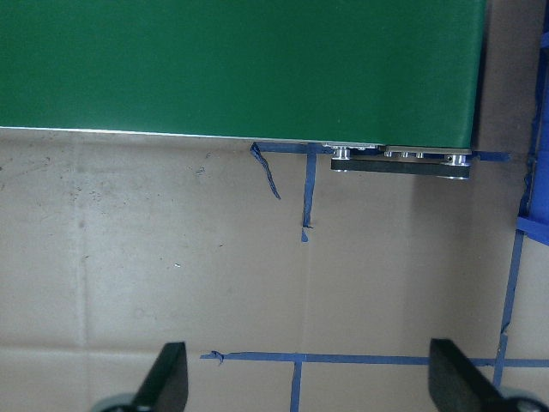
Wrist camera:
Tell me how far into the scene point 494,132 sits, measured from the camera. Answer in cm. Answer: 42.5
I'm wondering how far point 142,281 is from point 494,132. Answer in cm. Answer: 41.5
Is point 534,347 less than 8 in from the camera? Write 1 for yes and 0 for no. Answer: 0
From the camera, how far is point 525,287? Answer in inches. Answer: 17.9
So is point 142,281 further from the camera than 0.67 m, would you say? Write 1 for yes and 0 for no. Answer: 0
